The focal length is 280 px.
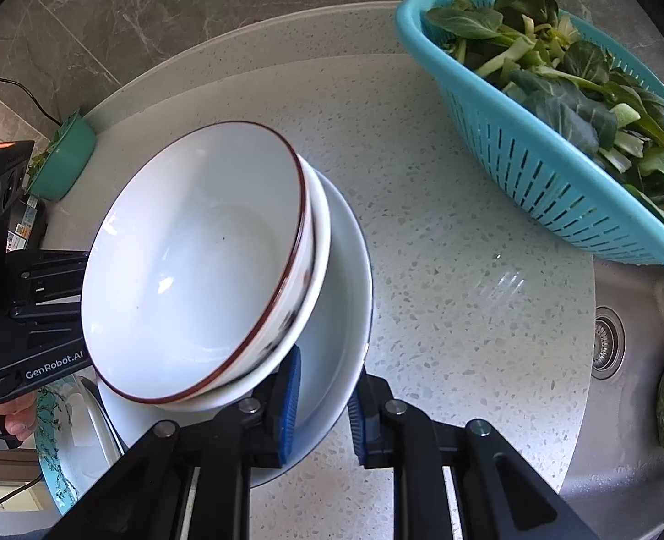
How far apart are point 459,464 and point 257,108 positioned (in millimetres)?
270

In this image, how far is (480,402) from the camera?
0.107 metres

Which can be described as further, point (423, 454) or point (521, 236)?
point (521, 236)

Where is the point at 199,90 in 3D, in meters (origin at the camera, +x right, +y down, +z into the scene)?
(-0.158, -0.223, 0.264)

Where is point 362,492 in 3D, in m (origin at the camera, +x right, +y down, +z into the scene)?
(0.016, 0.106, 0.103)

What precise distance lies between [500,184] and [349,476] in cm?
16.4

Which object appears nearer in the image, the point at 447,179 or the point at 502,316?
the point at 502,316

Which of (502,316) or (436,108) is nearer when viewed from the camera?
(502,316)

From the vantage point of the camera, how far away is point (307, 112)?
0.634 feet

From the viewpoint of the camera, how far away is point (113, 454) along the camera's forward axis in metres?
0.111

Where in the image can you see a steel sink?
(617, 354)

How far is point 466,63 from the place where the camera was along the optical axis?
11.1 cm

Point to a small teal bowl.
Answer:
[65, 157]

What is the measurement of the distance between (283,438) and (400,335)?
3.02 inches

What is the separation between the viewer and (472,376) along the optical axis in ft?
0.367

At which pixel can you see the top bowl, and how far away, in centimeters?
[195,262], 12.1 centimeters

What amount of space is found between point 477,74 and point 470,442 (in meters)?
0.163

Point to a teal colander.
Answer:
[543, 157]

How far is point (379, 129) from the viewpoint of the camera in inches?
6.74

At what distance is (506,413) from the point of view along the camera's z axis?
3.97 inches

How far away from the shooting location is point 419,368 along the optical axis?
120 millimetres
